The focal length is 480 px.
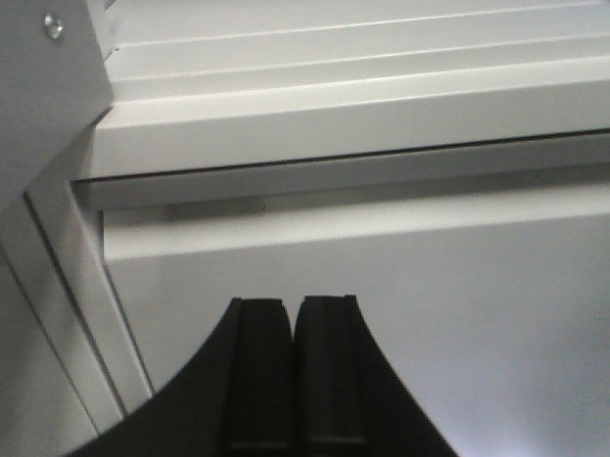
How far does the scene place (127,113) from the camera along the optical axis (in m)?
0.204

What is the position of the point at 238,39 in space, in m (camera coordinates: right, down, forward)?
(-0.035, -0.101, 0.254)

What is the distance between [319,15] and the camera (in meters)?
0.291

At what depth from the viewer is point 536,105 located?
206 mm

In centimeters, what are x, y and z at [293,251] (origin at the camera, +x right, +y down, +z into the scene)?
(-0.6, 1.1, 23.5)

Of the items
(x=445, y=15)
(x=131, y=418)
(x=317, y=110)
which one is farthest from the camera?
(x=445, y=15)

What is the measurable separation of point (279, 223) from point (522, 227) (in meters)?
0.118

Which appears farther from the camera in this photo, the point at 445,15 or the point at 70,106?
the point at 445,15

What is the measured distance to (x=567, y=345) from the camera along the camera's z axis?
0.285 m

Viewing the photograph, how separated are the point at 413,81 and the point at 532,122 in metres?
0.053

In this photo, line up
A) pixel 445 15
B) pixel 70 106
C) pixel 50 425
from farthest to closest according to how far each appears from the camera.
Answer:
1. pixel 50 425
2. pixel 445 15
3. pixel 70 106

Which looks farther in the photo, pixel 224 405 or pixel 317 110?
pixel 317 110

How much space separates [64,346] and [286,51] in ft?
0.649

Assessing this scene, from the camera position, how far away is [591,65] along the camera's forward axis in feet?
0.703

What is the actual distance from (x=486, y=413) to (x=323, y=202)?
0.607 ft

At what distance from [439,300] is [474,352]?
1.84 inches

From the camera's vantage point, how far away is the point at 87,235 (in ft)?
0.741

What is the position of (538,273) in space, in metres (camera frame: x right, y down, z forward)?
(0.120, 0.023, 0.255)

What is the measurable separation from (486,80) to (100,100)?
0.163m

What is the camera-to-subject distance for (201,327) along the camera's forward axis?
25.9 cm

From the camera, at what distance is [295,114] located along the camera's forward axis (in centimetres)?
19.9

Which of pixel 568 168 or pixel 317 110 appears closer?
pixel 317 110

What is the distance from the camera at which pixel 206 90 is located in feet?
0.701
